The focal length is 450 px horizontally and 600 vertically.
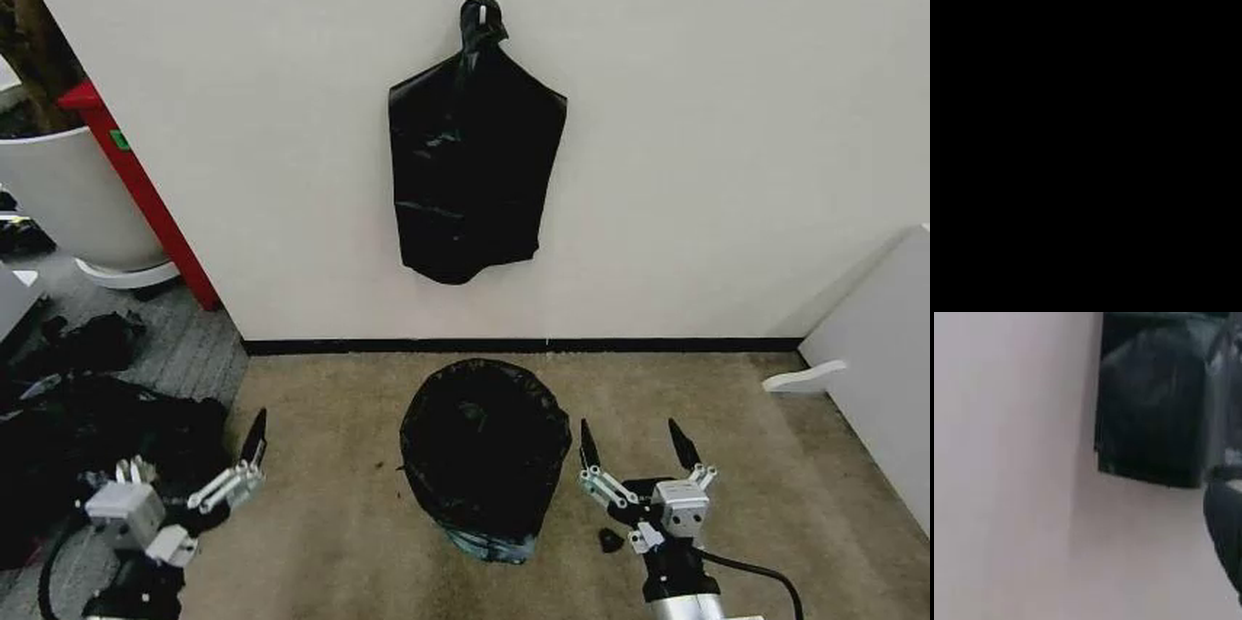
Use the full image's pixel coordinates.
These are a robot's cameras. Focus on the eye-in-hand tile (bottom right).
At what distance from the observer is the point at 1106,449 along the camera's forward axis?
0.562 metres

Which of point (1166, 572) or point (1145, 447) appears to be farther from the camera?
point (1166, 572)

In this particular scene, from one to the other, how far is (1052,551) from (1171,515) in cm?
18.3

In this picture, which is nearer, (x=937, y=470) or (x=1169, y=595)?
(x=937, y=470)

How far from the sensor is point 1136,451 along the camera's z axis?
21.81 inches

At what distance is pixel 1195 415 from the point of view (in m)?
0.537

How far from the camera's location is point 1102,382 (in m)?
0.554

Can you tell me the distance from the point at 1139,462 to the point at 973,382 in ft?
0.732

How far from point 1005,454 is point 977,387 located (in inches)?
3.16

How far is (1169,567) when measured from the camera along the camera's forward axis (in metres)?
0.736

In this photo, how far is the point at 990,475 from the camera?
24.31 inches

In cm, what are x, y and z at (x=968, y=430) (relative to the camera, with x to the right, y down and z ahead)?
(-16.1, -3.7, 59.1)

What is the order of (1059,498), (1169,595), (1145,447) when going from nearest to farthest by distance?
(1145,447), (1059,498), (1169,595)

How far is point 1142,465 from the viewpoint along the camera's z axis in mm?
555

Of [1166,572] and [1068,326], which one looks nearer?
[1068,326]

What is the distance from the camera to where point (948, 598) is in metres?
0.651

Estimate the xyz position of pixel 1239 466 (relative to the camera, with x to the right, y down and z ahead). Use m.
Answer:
(0.198, 0.002, 0.658)

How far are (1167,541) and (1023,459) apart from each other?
0.248m

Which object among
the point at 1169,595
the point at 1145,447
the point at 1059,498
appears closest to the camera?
the point at 1145,447

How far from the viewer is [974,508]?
624mm

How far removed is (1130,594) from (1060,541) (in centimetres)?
13.7

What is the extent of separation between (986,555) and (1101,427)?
229 millimetres

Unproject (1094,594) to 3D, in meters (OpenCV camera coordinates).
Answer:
(0.008, 0.150, 0.716)
